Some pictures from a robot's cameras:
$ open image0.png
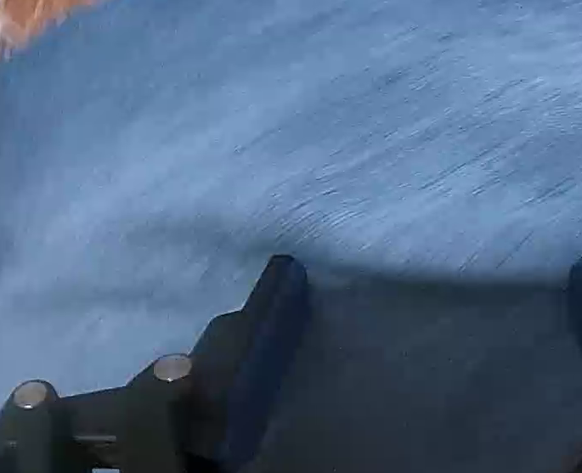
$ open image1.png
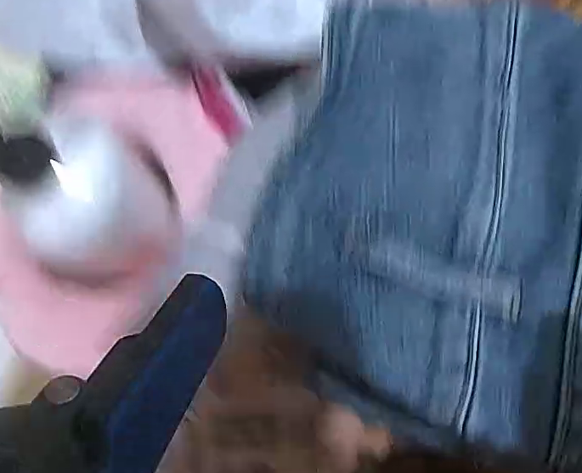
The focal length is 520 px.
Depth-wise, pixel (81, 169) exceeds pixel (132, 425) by 13.9 centimeters.
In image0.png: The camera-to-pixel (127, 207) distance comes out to 14.1 centimeters.
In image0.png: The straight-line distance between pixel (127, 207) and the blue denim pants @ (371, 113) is 7.2 centimeters.
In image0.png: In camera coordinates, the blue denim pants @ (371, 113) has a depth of 13.5 centimeters.
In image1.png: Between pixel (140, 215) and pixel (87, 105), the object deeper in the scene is pixel (87, 105).
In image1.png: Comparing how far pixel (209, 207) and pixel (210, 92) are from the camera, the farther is pixel (210, 92).
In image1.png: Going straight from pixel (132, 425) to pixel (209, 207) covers 17.1 centimeters.
